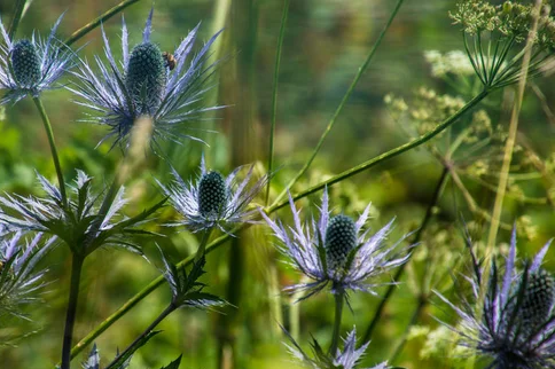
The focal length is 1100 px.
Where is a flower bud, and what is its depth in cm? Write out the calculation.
Pixel: (146, 76)
Edge pixels: (145, 42), (146, 112)
Apparent size = √((146 − 145)² + (112 − 42)²) = 70 px
Actual size ≈ 3.7 cm
Depth = focal length × actual size / apparent size = 1100 × 3.7 / 70 = 58.1 cm
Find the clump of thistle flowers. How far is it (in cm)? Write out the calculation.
Pixel: (147, 87)
Edge pixels: (77, 100), (215, 70)
Apparent size = √((215 − 77)² + (100 − 70)²) = 141 px
Actual size ≈ 7.5 cm
Depth = focal length × actual size / apparent size = 1100 × 7.5 / 141 = 58.5 cm
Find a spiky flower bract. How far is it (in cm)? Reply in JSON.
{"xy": [73, 218], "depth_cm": 56.2}
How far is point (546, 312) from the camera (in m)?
0.594
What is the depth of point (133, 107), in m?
0.578
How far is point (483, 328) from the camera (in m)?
0.598
